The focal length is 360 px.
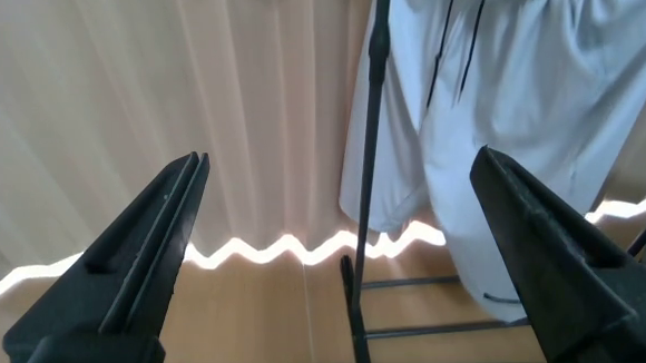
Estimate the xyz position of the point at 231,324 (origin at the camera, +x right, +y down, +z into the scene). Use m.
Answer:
(-0.264, 0.411, 1.030)

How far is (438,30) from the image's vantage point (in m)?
0.532

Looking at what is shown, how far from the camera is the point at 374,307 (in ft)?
3.470

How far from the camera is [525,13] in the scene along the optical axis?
44.2cm

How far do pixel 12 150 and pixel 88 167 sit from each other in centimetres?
16.2

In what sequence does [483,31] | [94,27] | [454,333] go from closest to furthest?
[483,31] → [94,27] → [454,333]

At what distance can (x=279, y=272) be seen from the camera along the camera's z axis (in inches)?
45.12

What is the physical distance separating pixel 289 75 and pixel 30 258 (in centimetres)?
100.1

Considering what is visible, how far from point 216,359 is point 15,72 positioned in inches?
32.45

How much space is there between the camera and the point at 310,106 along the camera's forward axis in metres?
0.841

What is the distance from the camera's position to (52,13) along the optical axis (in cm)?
64.9

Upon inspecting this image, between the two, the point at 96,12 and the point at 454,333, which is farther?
the point at 454,333

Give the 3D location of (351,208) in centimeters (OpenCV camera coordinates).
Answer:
(7.9, 7.5, 101.5)

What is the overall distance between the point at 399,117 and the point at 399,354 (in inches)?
25.22

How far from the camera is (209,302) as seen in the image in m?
1.080

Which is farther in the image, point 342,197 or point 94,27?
point 342,197

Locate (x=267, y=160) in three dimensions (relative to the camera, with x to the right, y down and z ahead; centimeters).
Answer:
(-14.4, -5.5, 93.8)

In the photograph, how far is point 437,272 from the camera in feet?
3.714

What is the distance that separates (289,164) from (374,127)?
1.317ft

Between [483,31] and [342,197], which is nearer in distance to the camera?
[483,31]

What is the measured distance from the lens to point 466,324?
102.0cm

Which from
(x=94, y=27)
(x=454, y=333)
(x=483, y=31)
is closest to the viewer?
(x=483, y=31)

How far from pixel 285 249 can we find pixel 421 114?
69.6 centimetres
